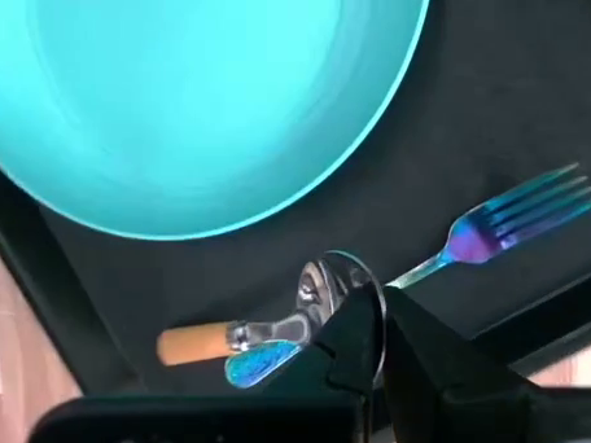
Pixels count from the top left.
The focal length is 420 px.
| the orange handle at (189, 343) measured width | 1.9 cm |
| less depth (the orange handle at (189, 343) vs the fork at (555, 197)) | The fork |
